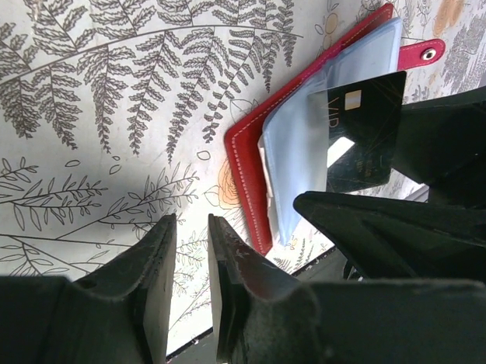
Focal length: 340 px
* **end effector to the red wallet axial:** 6.6 inches
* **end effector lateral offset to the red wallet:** 7.1 inches to the right
